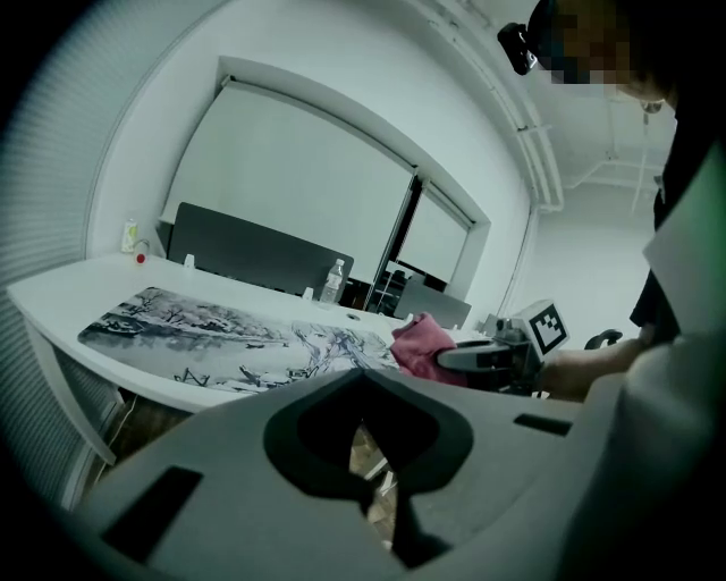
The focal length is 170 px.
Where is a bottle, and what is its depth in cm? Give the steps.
Position in the image: (334, 281)
Edge pixels: (326, 303), (341, 259)
Size in the image = sqrt((341 - 326)^2 + (303 - 259)^2) = 46 px
True size ≈ 20.5 cm
Depth = focal length * true size / size in the image = 170 * 20.5 / 46 = 75.8 cm
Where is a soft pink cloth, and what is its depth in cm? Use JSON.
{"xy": [416, 345], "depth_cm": 22.8}
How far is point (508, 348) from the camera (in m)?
0.18
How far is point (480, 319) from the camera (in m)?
1.70
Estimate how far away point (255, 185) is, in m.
0.70
